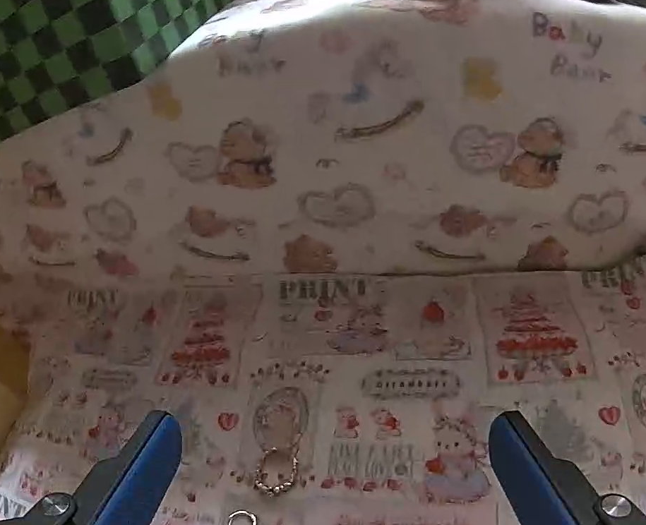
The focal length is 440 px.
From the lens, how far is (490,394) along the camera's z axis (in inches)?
6.87

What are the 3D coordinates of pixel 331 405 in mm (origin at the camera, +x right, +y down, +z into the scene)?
(4, 64, 188)

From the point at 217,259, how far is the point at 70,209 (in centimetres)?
9.8

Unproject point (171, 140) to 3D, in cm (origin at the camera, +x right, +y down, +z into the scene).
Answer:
(-7.1, -5.8, 19.1)

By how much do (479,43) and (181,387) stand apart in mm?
214

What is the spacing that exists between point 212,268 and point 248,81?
125 mm

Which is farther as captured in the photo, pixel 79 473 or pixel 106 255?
pixel 106 255

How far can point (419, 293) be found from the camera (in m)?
0.229

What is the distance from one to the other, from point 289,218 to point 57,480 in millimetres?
192

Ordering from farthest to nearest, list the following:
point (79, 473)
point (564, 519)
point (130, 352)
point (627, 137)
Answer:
1. point (130, 352)
2. point (79, 473)
3. point (627, 137)
4. point (564, 519)

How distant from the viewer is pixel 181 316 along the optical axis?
25.3 cm

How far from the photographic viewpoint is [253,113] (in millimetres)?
177

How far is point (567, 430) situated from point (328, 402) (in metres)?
0.108

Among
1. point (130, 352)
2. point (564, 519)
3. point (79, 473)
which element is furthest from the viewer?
point (130, 352)

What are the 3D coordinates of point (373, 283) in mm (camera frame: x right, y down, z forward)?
(28, 11, 240)

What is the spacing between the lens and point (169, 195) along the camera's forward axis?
0.709ft

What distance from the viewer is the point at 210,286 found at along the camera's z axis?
26.4 cm

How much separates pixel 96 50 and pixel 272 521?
19.9cm

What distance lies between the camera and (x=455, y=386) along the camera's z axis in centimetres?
18.1

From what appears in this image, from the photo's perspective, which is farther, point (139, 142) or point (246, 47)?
point (139, 142)

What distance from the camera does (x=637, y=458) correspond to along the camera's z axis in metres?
0.133

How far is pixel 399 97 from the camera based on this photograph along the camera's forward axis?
16.5 cm

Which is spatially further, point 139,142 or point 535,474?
point 139,142
